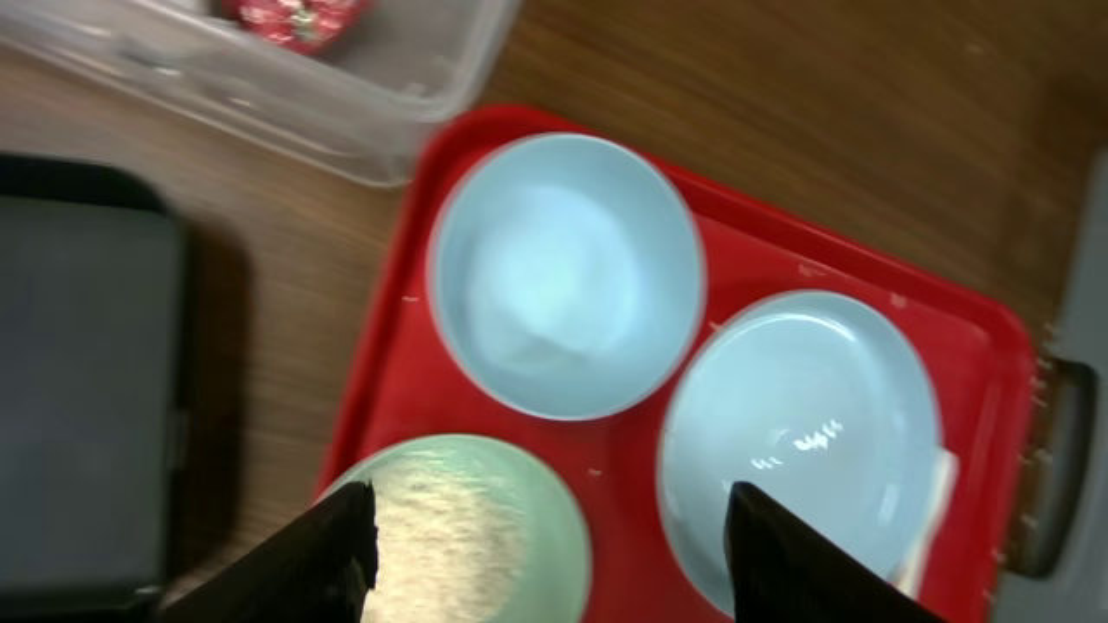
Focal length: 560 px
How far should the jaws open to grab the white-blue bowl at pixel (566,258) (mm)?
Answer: The white-blue bowl at pixel (566,258) measures 119 millimeters across.
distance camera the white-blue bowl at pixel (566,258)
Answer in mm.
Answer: The white-blue bowl at pixel (566,258) lies at roughly 280 millimeters from the camera.
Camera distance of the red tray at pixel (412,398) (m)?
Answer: The distance between the lens and the red tray at pixel (412,398) is 0.262 meters.
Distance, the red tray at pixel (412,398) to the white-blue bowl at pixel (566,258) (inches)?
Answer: The distance of the red tray at pixel (412,398) from the white-blue bowl at pixel (566,258) is about 3.9 inches.
